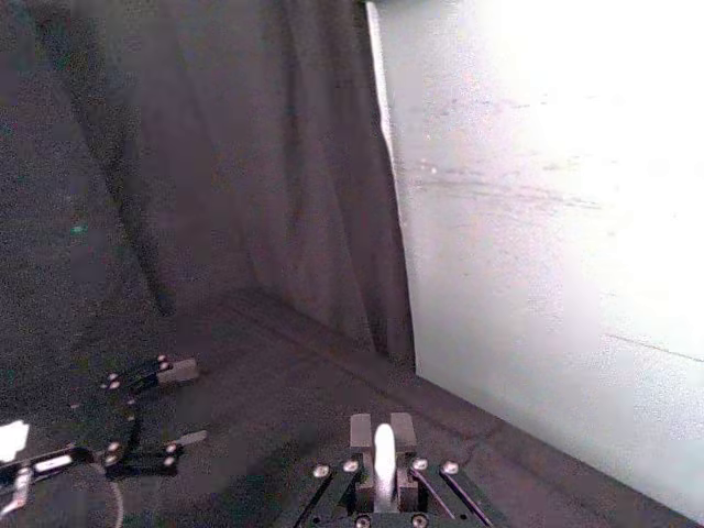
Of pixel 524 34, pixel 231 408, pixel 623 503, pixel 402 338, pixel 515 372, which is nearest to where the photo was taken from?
pixel 623 503

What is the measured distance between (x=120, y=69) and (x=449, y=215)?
0.593m

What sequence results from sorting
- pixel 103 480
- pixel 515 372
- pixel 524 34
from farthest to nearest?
pixel 515 372, pixel 524 34, pixel 103 480

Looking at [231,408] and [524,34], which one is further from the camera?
[524,34]

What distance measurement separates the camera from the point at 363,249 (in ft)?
2.926

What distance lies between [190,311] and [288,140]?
0.368m

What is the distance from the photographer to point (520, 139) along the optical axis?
0.642 m

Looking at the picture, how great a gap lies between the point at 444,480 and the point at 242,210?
75.4 centimetres

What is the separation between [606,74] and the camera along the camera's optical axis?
1.737ft

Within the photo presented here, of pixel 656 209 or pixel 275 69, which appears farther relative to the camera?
pixel 275 69

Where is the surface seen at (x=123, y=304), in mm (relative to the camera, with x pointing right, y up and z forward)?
(-405, -70, 766)

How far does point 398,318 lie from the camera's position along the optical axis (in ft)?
3.075

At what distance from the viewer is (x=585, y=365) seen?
0.690 m

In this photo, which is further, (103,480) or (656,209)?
(656,209)

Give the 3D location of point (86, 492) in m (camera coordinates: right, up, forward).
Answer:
(-0.271, -0.232, 0.438)

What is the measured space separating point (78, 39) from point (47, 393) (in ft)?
1.705

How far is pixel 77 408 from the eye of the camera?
0.360 m

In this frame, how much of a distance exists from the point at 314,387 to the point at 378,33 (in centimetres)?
62.2

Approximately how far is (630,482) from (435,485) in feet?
2.547

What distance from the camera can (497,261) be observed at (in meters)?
0.751

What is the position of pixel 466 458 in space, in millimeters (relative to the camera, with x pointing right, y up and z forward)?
(110, -184, 410)

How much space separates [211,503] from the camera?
409 mm

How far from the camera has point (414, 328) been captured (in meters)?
0.984
